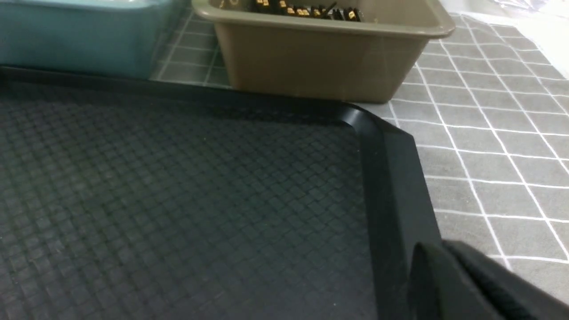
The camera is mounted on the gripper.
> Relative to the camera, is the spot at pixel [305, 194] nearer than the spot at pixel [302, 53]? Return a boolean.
true
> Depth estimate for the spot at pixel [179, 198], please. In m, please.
Its depth is about 0.30 meters.
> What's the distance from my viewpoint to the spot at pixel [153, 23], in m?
Estimated at 0.37 meters.
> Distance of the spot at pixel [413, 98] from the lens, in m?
Around 0.44 meters.
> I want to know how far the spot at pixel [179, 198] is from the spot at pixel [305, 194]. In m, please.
roughly 0.09 meters
